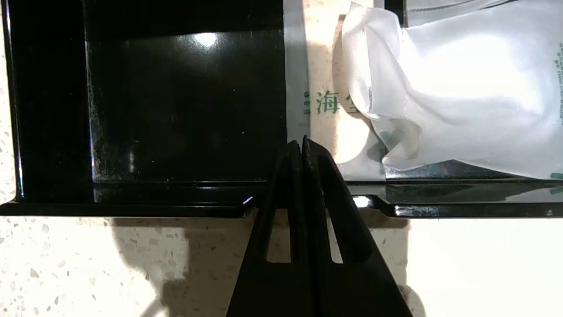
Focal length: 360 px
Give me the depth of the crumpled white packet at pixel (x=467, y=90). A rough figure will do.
approx. 149 millimeters
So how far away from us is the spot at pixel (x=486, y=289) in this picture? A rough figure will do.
approx. 168 millimeters
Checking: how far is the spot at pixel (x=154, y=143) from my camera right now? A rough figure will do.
approx. 172 millimeters
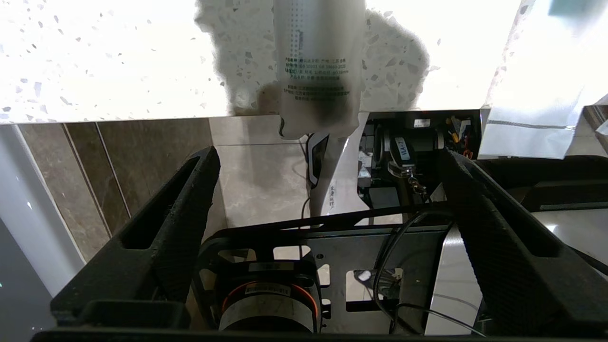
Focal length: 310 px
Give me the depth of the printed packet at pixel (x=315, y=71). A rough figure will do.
approx. 121 millimeters
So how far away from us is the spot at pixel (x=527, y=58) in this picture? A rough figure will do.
approx. 129 millimeters
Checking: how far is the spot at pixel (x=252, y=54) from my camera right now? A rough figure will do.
approx. 134 millimeters
